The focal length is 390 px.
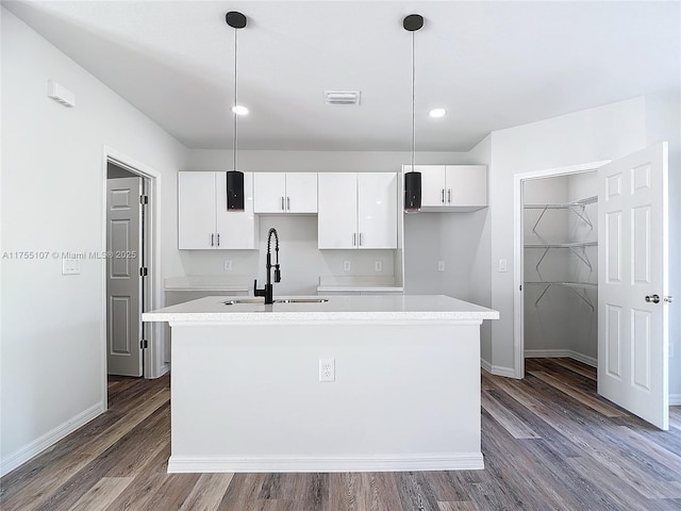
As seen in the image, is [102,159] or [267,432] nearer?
[267,432]

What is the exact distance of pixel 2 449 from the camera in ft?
6.73

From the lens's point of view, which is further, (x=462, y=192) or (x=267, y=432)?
(x=462, y=192)

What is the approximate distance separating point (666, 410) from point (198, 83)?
3.99 m

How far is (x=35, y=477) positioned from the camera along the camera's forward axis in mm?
2049

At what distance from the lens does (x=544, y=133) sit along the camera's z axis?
3.61 metres

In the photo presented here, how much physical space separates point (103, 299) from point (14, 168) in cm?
114

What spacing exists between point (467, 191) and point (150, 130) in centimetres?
319

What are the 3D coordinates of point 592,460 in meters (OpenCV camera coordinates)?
(1.45, 1.18, 2.22)

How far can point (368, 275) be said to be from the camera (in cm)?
459

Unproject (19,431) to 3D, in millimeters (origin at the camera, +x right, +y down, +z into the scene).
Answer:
(-1797, 986, 2160)

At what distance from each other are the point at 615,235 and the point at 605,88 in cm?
113

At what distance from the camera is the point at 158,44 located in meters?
2.34

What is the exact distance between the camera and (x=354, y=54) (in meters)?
2.46

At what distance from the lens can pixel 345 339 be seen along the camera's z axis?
212cm

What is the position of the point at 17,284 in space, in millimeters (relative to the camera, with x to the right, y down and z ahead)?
(-1794, 163, 2143)

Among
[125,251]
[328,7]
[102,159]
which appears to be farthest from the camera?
[125,251]

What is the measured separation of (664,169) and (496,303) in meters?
1.79

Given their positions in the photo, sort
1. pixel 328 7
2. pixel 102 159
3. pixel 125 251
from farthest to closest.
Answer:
pixel 125 251 > pixel 102 159 > pixel 328 7

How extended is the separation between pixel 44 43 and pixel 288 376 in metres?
2.46

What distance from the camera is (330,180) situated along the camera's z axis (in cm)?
422

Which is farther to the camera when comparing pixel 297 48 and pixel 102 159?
pixel 102 159

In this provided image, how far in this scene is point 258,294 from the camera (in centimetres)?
244
